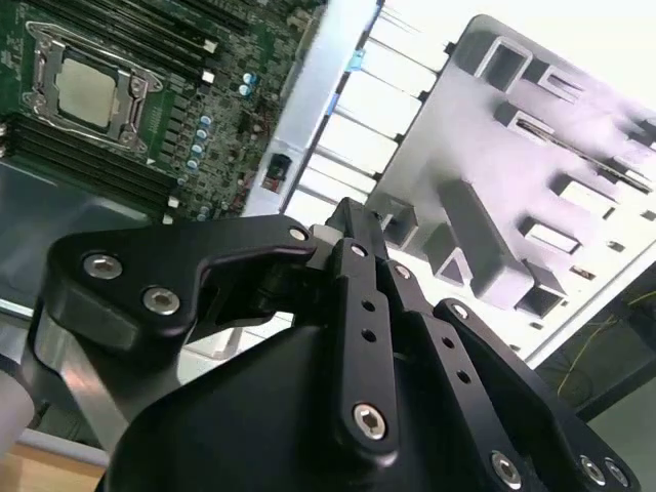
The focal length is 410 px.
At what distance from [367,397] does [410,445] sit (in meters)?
0.013

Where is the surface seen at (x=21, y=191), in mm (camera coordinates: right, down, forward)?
(-255, -43, 335)

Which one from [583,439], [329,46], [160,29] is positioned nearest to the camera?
[583,439]

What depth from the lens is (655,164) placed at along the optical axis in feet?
1.139

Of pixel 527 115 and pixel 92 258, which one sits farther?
pixel 527 115

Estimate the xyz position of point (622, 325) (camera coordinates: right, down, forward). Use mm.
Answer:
(1117, 311, 1514)

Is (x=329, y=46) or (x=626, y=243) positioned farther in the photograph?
(x=626, y=243)

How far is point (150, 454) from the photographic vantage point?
5.3cm

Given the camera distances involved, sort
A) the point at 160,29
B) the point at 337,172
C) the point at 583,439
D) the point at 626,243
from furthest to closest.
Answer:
1. the point at 626,243
2. the point at 337,172
3. the point at 160,29
4. the point at 583,439

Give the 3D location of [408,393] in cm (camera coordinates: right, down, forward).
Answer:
(1.7, 3.2, 8.6)

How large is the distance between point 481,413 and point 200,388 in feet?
0.169

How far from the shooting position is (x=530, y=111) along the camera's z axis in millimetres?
328

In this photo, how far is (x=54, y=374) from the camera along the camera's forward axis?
0.261 feet

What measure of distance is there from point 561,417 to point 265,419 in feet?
0.227

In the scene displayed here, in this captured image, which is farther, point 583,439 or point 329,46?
point 329,46

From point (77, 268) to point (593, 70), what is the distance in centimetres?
38.0

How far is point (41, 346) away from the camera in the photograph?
7.8 centimetres

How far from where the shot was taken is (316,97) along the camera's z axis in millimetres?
172

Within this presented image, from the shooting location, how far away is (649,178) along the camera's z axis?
355 millimetres

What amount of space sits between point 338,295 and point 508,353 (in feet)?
0.170

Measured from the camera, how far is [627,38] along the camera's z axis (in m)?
0.304

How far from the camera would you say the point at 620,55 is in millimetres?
310

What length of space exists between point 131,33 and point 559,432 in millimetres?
346
